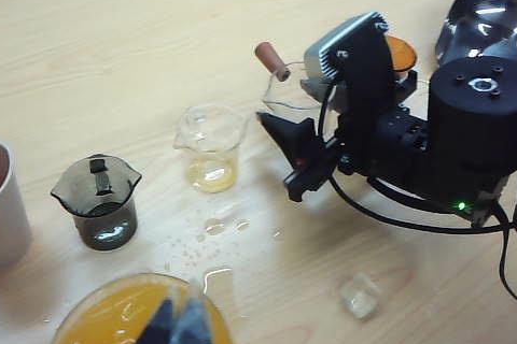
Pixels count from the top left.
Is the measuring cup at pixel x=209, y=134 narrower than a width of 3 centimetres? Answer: No.
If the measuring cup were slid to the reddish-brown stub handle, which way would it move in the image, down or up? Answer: Up.
